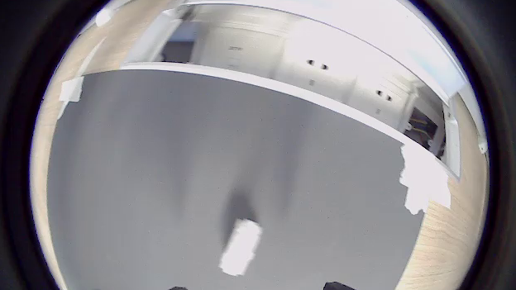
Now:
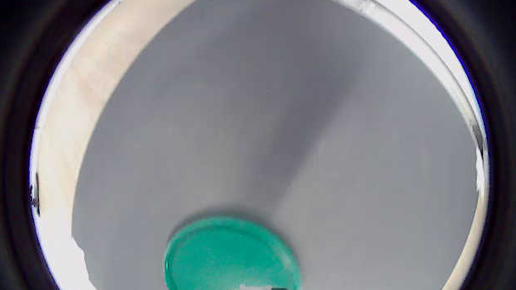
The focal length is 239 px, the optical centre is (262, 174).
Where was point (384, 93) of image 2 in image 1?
[128, 202]
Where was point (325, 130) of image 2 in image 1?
[105, 249]
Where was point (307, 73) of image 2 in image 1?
[88, 206]
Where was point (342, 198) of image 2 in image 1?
out of view
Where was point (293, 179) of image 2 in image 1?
[107, 279]
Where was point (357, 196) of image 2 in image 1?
out of view
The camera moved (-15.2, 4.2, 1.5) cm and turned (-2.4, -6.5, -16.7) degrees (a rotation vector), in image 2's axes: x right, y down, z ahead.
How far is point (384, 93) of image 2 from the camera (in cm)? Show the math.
Match in image 1: (128, 202)
Lens distortion: too large to triangulate
Depth by eye ≈ 12.1 cm
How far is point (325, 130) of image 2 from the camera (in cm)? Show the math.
Match in image 1: (105, 249)
Lens distortion: too large to triangulate
Depth by eye ≈ 12.4 cm
